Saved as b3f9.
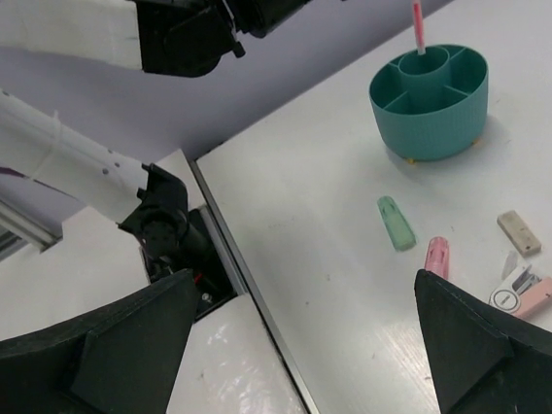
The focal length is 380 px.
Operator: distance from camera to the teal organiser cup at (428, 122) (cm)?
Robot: 45 centimetres
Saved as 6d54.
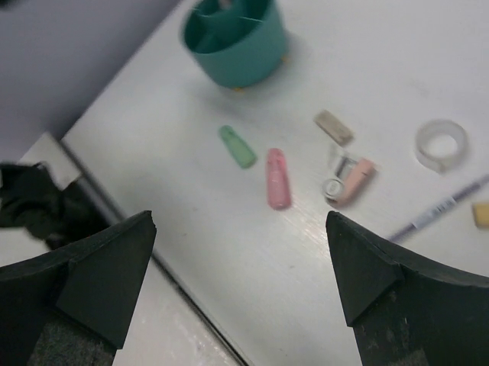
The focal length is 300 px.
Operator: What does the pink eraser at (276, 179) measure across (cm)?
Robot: 3 centimetres
